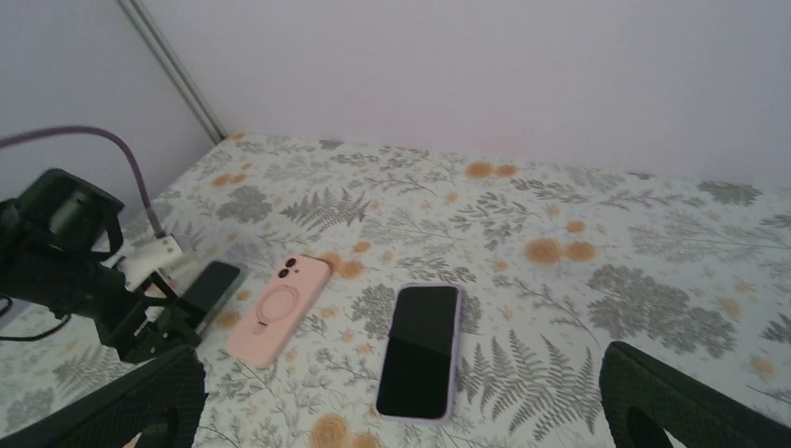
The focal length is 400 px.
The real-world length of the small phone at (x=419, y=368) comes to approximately 148 mm.
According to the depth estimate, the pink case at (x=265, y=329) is 482 mm from the camera.
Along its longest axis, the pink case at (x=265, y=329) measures 151 mm.
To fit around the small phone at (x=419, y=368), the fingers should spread 72 mm.
